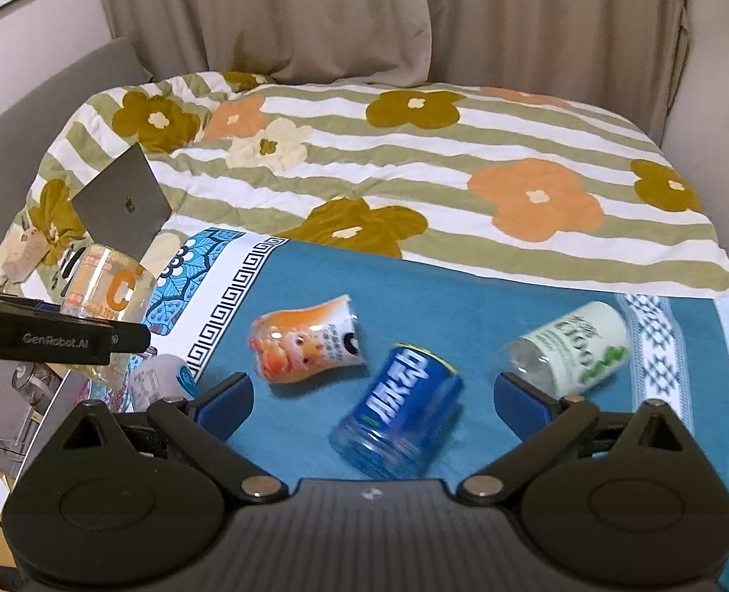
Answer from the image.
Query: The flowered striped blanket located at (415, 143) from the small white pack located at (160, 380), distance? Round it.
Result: Just about 78 cm.
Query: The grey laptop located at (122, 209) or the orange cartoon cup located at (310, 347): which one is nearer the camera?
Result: The orange cartoon cup is closer.
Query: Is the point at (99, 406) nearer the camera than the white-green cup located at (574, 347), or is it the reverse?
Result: Going with the point at (99, 406).
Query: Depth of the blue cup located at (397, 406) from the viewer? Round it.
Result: 23 cm or so.
